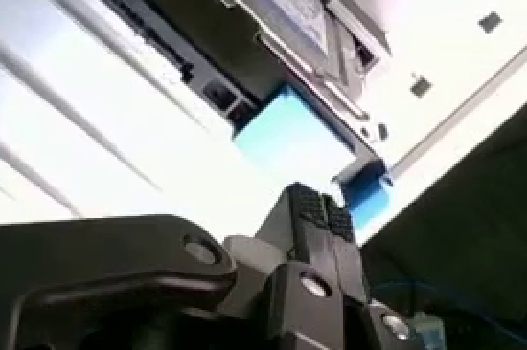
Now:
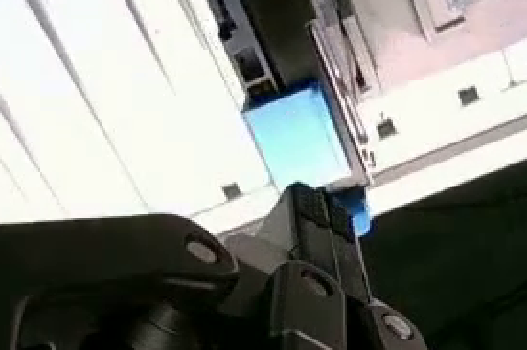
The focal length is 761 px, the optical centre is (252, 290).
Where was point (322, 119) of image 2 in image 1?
[306, 116]
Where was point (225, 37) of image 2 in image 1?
[187, 79]
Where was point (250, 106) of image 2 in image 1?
[236, 130]
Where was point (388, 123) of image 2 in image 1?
[421, 80]
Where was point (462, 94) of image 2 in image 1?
[484, 23]
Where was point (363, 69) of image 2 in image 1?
[365, 43]
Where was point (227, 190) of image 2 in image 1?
hidden
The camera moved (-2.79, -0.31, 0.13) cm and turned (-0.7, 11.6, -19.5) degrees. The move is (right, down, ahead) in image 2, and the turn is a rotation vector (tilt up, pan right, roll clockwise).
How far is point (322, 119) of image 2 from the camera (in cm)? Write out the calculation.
Match in image 1: (306, 116)
Lens distortion: small
Without the rotation = (306, 116) rotated by (0.7, -11.6, 19.5) degrees = (211, 109)
Disparity in x = 211 − 322 = -111 px
Pixels from centre = 211 − 252 = -41 px
Depth = (focal length × move right − pixels from centre × move ahead) / disparity = (761 × (-2.79) − (-41) × 0.13) / (-111) = (-2123.19 − (-5.33)) / (-111) = -2117.86 / (-111) = 19.1 cm
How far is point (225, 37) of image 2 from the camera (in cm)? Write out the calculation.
Match in image 1: (187, 79)
Lens distortion: small
Without the rotation = (187, 79) rotated by (0.7, -11.6, 19.5) degrees = (109, 26)
Disparity in x = 109 − 225 = -116 px
Pixels from centre = 109 − 252 = -143 px
Depth = (focal length × move right − pixels from centre × move ahead) / disparity = (761 × (-2.79) − (-143) × 0.13) / (-116) = (-2123.19 − (-18.59)) / (-116) = -2104.6 / (-116) = 18.1 cm
